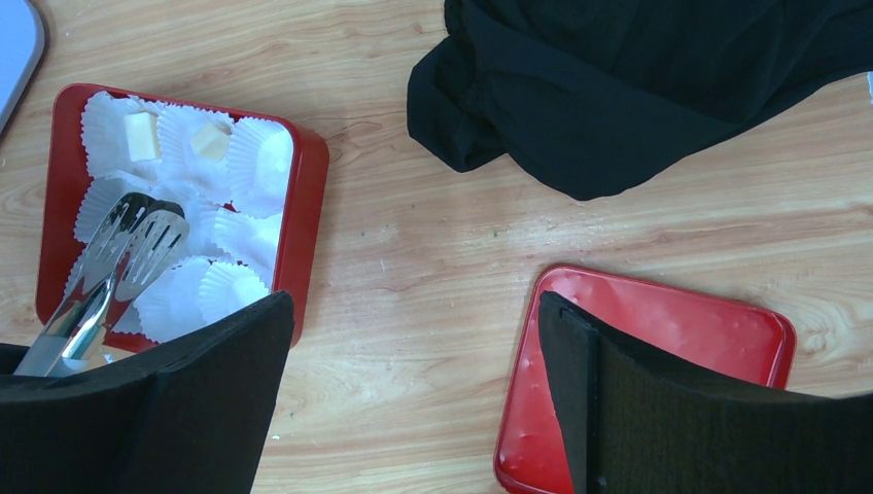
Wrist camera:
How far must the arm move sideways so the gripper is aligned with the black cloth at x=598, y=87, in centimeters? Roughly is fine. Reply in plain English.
About 10 cm to the right.

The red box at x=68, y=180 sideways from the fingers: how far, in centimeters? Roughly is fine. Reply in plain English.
That's 27 cm to the left.

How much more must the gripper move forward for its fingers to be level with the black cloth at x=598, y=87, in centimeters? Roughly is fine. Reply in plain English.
Roughly 15 cm.

